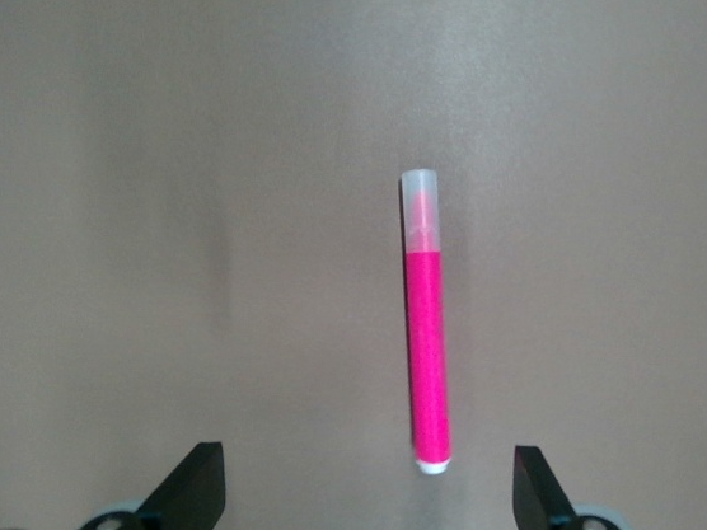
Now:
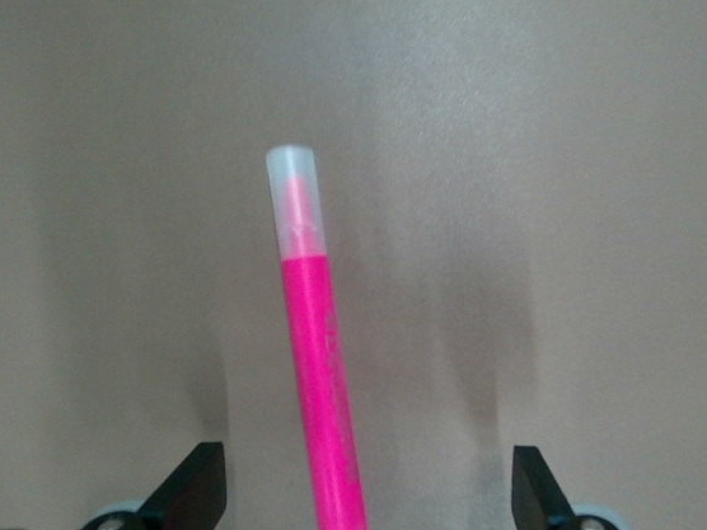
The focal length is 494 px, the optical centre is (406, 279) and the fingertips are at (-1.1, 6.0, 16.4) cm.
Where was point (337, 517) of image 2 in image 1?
[434, 443]
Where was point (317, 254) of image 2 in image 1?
[435, 250]
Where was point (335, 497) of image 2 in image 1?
[433, 428]
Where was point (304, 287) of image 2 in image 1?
[425, 275]
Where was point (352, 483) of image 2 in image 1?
[444, 420]
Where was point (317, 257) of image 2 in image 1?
[435, 252]
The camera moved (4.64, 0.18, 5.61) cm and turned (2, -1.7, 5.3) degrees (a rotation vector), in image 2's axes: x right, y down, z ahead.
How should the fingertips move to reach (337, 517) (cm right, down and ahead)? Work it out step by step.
In image 1: (434, 443)
Lens distortion: small
With the camera's turn undone = (434, 443) rotated by (-2, 1.7, -5.3) degrees = (465, 459)
Shift in x = 465 − 337 = 128 px
Pixels from centre = 465 − 406 = 59 px
Depth = (focal length × move right − pixels from centre × move ahead) ÷ shift = (494 × 4.64 − 59 × 5.61) ÷ 128 = (2292.16 − 330.99) ÷ 128 = 1961.17 ÷ 128 = 15.3 cm
Right of the camera = (x − centre x) × depth ÷ focal length = (337 − 406) × 15.3 ÷ 494 = -2.1 cm
Down from the camera = (y − centre y) × depth ÷ focal length = (517 − 279) × 15.3 ÷ 494 = 7.4 cm
Offset = (right, down, depth) − fingertips = (-2.1, 7.4, 15.3) − (-1.1, 6.0, 16.4) = (-1.0, 1.4, -1.1) cm
Between the fingers? maybe
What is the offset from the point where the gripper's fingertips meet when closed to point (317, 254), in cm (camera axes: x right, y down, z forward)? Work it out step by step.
In image 1: (435, 250)
Lens distortion: small
With the camera's turn undone = (435, 250) rotated by (-2, 1.7, -5.3) degrees = (448, 264)
Shift in x = 448 − 317 = 131 px
Pixels from centre = 448 − 406 = 42 px
Depth = (focal length × move right − pixels from centre × move ahead) ÷ shift = (494 × 4.64 − 42 × 5.61) ÷ 131 = (2292.16 − 235.62) ÷ 131 = 2056.54 ÷ 131 = 15.7 cm
Right of the camera = (x − centre x) × depth ÷ focal length = (317 − 406) × 15.7 ÷ 494 = -2.8 cm
Down from the camera = (y − centre y) × depth ÷ focal length = (254 − 279) × 15.7 ÷ 494 = -0.8 cm
Offset = (right, down, depth) − fingertips = (-2.8, -0.8, 15.7) − (-1.1, 6.0, 16.4) = (-1.7, -6.8, -0.7) cm
Between the fingers? no
